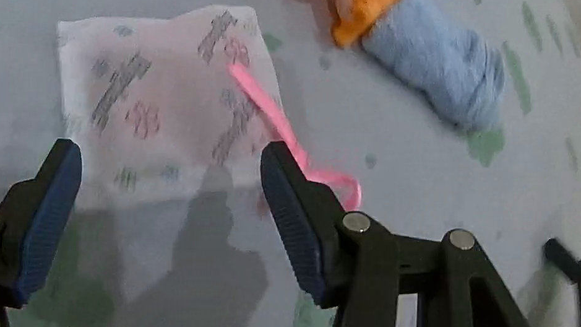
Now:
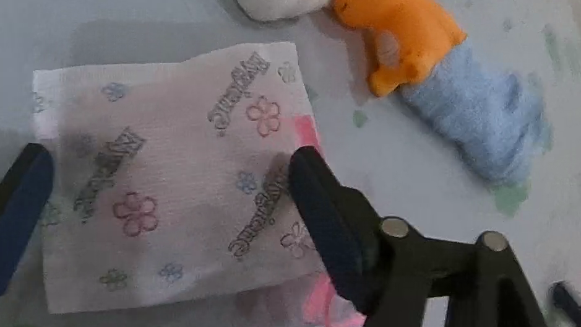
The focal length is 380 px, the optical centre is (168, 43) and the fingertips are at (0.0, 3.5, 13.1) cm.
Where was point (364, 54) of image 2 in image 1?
[328, 13]
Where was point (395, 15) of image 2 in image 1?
out of view
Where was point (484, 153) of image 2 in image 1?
[447, 97]
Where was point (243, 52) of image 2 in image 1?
[219, 10]
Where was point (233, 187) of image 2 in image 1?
[218, 101]
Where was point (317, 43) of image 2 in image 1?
[285, 4]
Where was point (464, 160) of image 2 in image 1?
[430, 107]
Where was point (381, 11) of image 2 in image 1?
out of view
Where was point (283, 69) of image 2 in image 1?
[247, 24]
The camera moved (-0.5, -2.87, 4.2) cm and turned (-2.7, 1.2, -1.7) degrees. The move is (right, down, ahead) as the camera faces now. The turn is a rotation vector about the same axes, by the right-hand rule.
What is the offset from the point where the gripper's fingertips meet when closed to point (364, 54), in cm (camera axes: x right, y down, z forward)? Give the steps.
Same point in image 1: (328, 13)
Lens distortion: significant, but it mostly cancels in the depth
Without the rotation = (328, 13) rotated by (2.7, -1.2, 1.7) degrees = (320, 0)
Disparity in y = 0 - 54 = -54 px
Pixels from centre = 0 - 43 = -43 px
Depth = (focal length * move down - pixels from centre * move ahead) / disparity = (380 * (-2.87) - (-43) * 4.2) / (-54) = (-1090.6 - (-180.6)) / (-54) = -910 / (-54) = 16.9 cm
Right of the camera ≈ 9.7 cm
Down from the camera ≈ 0.5 cm
From the fingertips = (right, down, depth) - fingertips = (9.7, 0.5, 16.9) - (0.0, 3.5, 13.1) = (9.7, -3.0, 3.8) cm
Would closing now pinch that exact spot? no
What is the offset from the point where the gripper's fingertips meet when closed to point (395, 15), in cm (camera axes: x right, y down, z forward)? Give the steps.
Same point in image 1: out of view, so can't triangulate
Depth by eye ≈ 13.6 cm
Right of the camera ≈ 9.3 cm
Down from the camera ≈ -1.2 cm
From the fingertips = (right, down, depth) - fingertips = (9.3, -1.2, 13.6) - (0.0, 3.5, 13.1) = (9.3, -4.7, 0.5) cm
Would closing now pinch that exact spot? no
